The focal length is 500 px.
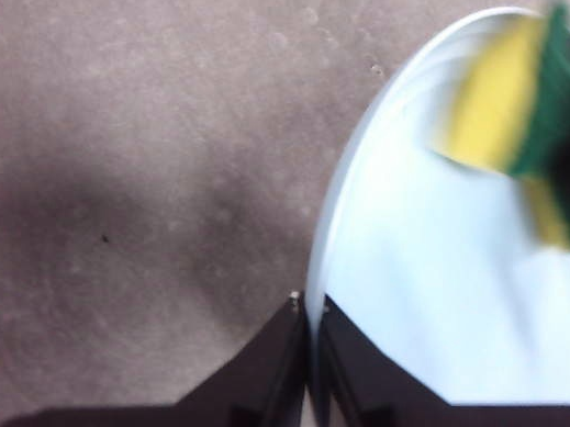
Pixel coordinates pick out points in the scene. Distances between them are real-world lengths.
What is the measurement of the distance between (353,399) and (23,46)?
306mm

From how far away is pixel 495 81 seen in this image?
17.0cm

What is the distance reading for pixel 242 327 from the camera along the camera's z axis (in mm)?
279

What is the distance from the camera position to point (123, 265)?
273 mm

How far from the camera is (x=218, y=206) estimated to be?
301 mm

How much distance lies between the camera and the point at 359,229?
5.85 inches

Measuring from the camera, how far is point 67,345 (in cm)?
25.1

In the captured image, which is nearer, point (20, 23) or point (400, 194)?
point (400, 194)

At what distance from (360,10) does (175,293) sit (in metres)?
0.28

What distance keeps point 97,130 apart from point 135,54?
62 mm

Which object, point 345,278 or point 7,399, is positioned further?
point 7,399

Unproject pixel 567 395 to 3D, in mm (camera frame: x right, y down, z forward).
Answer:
(108, 70, 187)

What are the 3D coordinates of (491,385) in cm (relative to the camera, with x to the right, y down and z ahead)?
(7.2, 6.0, 17.1)

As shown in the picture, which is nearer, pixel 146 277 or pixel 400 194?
pixel 400 194

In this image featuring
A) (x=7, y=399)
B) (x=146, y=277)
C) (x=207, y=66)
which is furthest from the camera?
(x=207, y=66)

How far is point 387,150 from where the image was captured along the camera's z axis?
0.15 meters

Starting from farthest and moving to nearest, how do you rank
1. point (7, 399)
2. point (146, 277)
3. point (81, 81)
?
point (81, 81), point (146, 277), point (7, 399)

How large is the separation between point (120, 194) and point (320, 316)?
0.661 ft

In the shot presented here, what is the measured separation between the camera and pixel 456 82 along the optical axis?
0.17 meters

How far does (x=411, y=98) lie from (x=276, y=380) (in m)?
0.10

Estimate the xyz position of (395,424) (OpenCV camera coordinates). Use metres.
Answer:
(0.012, 0.023, 0.055)

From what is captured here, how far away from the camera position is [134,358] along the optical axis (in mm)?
257

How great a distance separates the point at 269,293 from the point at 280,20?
0.21 m
